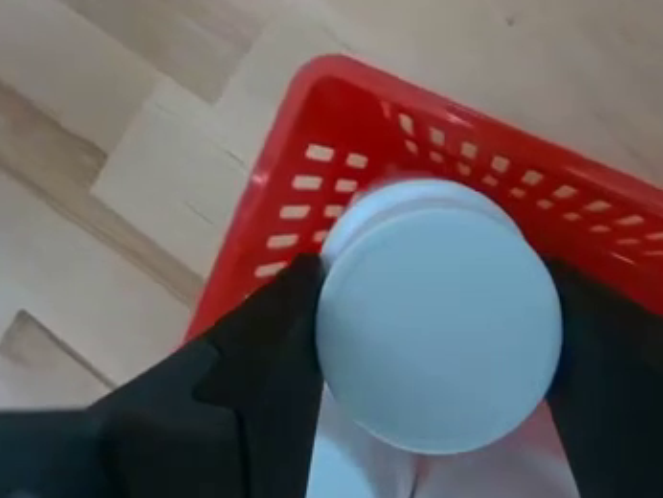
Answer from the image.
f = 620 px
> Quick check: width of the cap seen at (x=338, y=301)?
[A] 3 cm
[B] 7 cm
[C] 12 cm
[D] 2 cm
A
